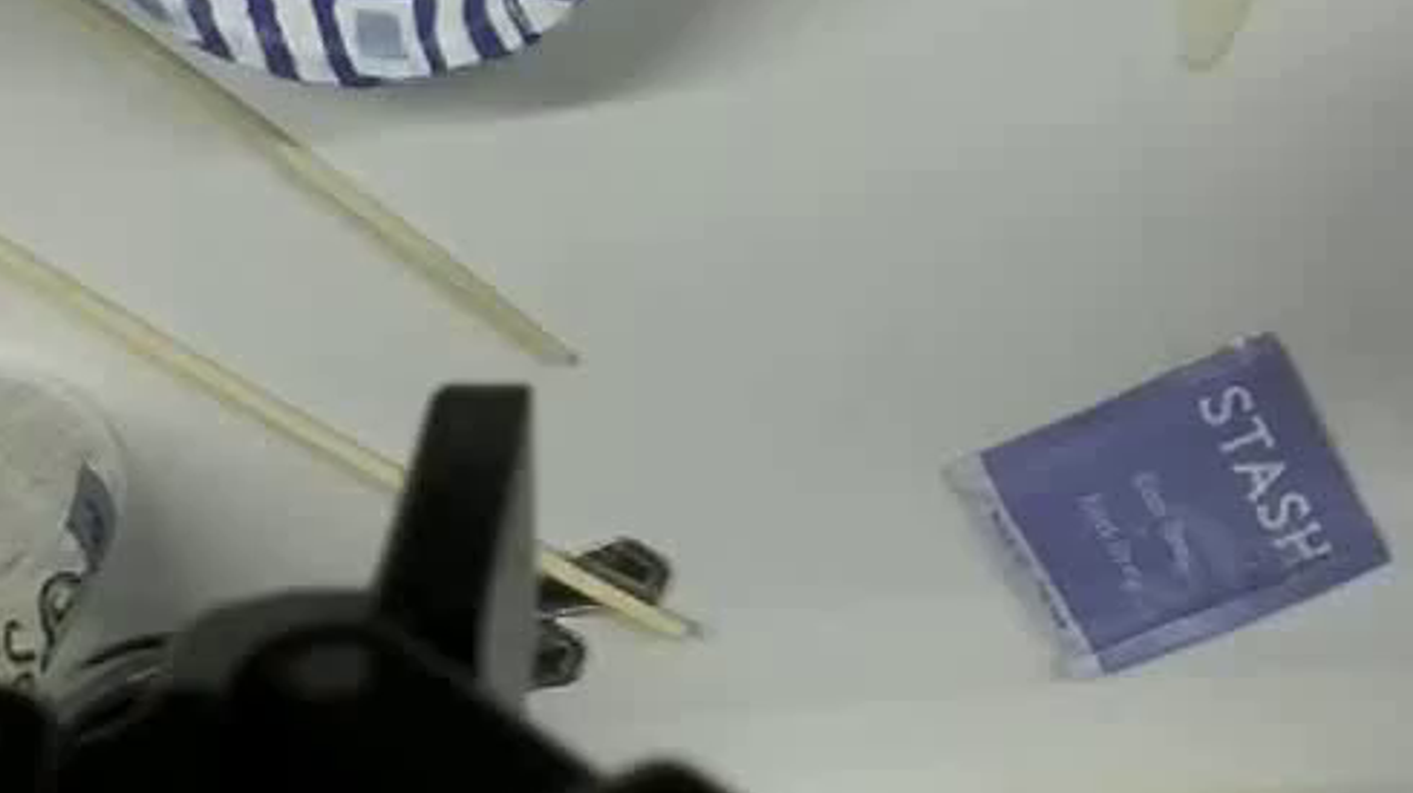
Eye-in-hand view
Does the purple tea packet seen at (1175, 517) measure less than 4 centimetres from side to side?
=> no
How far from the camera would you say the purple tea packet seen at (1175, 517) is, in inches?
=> I'd say 18.6 inches.
